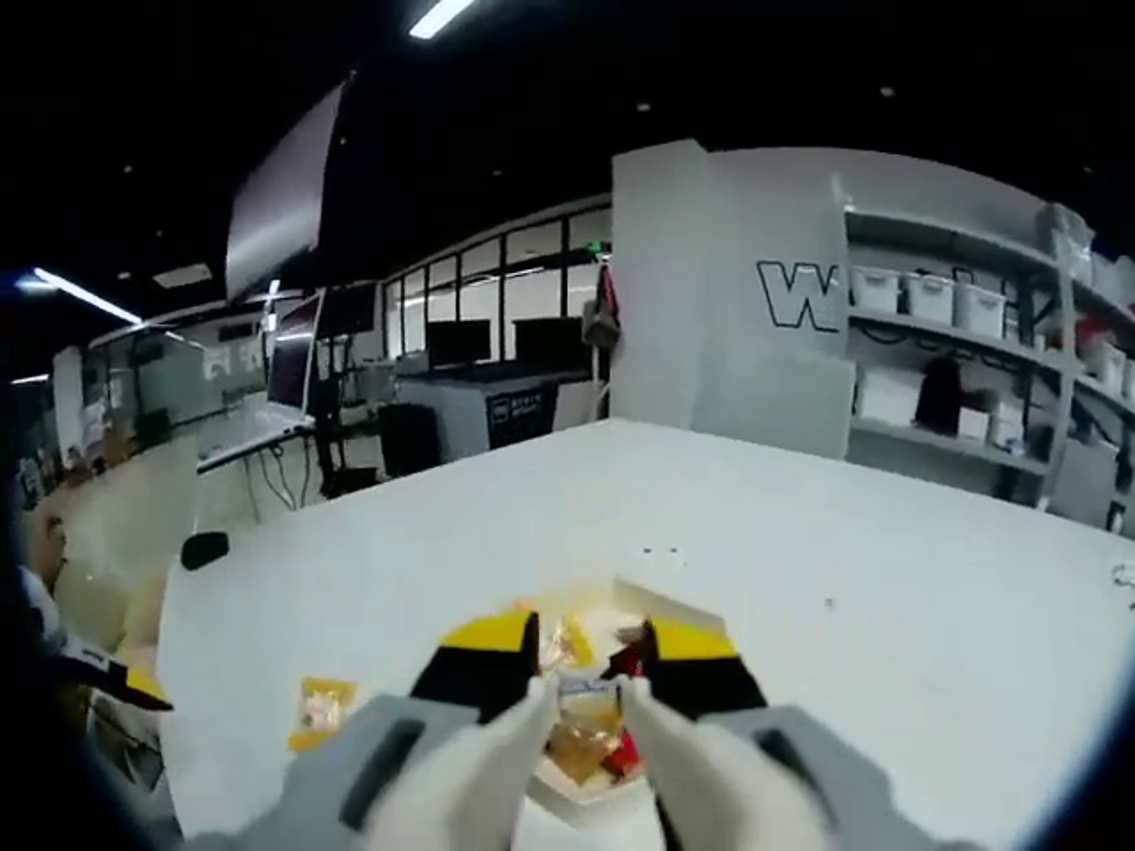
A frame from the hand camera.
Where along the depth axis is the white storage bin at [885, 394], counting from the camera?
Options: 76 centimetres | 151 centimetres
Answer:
151 centimetres
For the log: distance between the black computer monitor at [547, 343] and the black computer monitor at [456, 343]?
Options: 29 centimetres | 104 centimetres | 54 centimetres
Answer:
104 centimetres
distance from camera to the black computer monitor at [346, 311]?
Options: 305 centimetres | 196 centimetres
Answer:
196 centimetres
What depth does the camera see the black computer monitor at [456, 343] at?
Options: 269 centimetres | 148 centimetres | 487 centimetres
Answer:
269 centimetres
